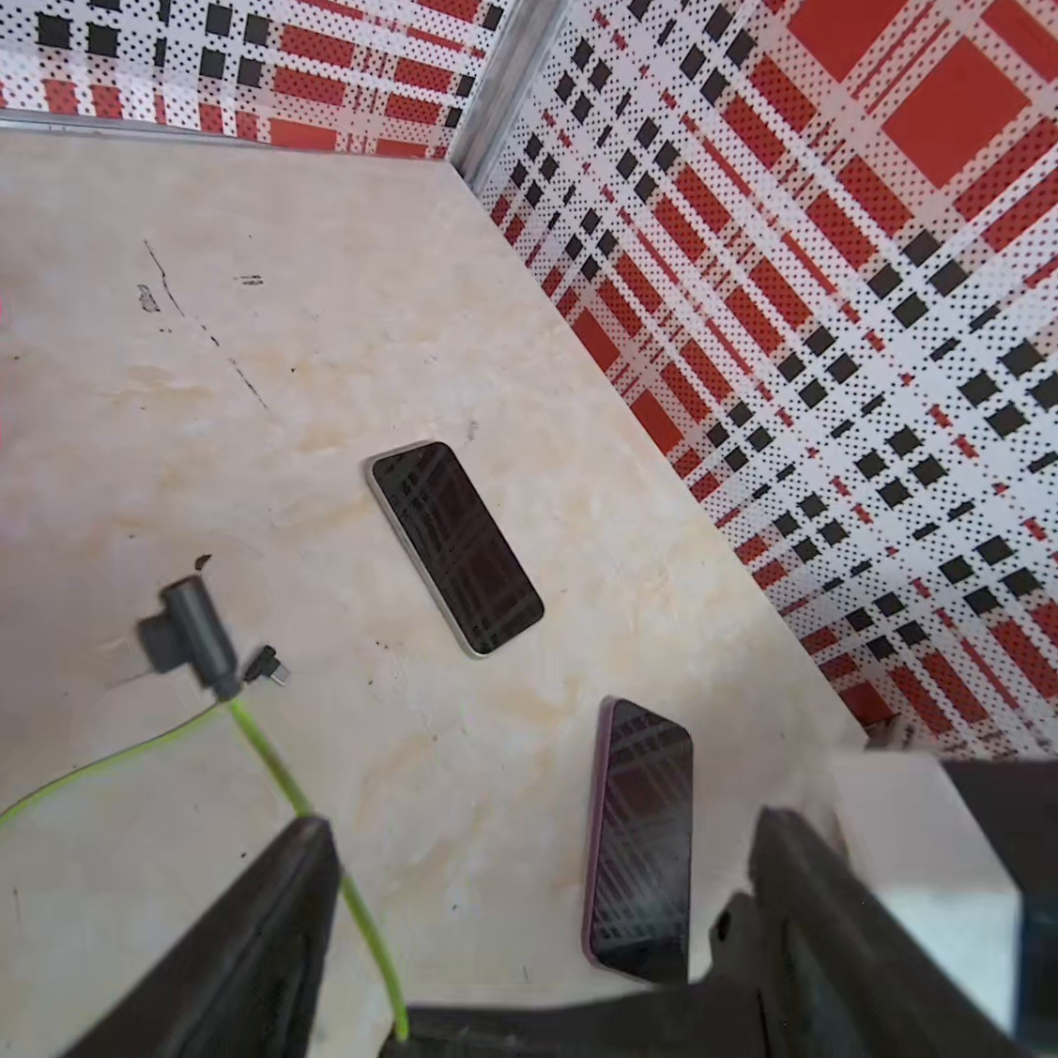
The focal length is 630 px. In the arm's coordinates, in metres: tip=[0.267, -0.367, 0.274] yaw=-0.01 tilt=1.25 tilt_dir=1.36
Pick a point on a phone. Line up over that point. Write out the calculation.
Phone: at (485, 594)
Spot straight below the gripper: (225, 998)
Error right in the picture ~ 0.101 m
Error up in the picture ~ 0.211 m
Picture right, in the arm's axes = (cos(yaw), sin(yaw)) = (cos(-0.01), sin(-0.01)) = (1.000, -0.010)
Picture up, in the arm's axes = (-sin(yaw), cos(yaw)) = (0.010, 1.000)
Move = error right * picture right + error up * picture up = 0.101 * (1.000, -0.010) + 0.211 * (0.010, 1.000) = (0.103, 0.210) m
Goal = tip + move = (0.267, -0.367) + (0.103, 0.210) = (0.370, -0.157) m
Distance to move = sqrt(0.103**2 + 0.210**2) = 0.234 m
Lined up to begin with (within 0.02 m)? 0.234 >= 0.02, so no
